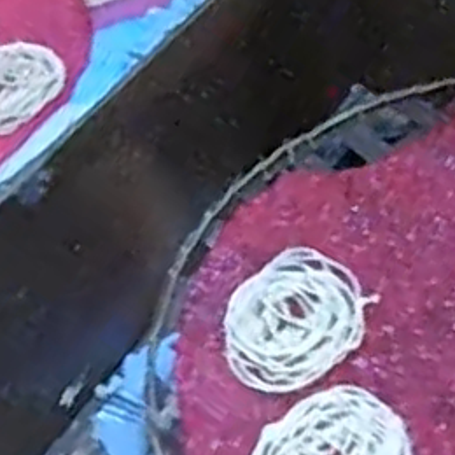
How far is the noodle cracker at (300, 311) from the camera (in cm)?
51.1
